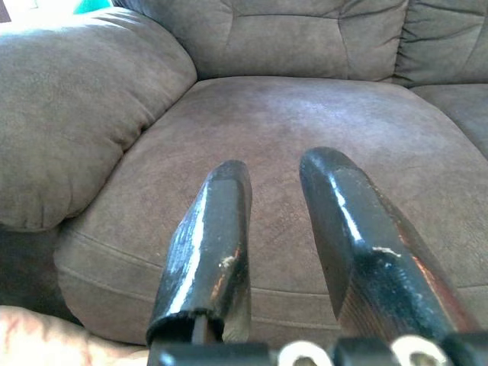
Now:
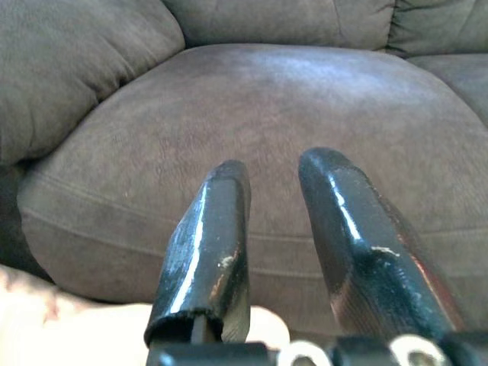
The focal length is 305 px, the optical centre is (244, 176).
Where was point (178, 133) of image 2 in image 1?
hidden
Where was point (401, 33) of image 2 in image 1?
[407, 63]
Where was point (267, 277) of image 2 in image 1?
[292, 328]
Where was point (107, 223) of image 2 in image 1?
[141, 281]
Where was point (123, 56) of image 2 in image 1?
[144, 105]
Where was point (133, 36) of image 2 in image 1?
[152, 82]
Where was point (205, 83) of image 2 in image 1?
[225, 133]
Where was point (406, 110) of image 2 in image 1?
[419, 160]
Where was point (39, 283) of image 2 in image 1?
[71, 329]
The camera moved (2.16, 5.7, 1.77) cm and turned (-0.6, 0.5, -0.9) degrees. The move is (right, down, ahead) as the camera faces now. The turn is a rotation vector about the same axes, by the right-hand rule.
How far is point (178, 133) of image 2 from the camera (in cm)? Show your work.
Same point in image 1: hidden, so can't triangulate
Depth ≈ 32.0 cm
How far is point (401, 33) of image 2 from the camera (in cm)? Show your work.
Same point in image 1: (407, 63)
Lens distortion: small
With the camera's turn undone = (407, 63) rotated by (0.6, -0.5, 0.9) degrees = (406, 62)
Shift in y = 62 - 33 = 29 px
Pixels from centre = 62 - 176 = -114 px
Depth = (focal length × move down - pixels from centre × move ahead) / shift = (305 × 5.7 - (-114) × 1.77) / 29 = (1738.5 - (-201.78)) / 29 = 1940.28 / 29 = 66.9 cm
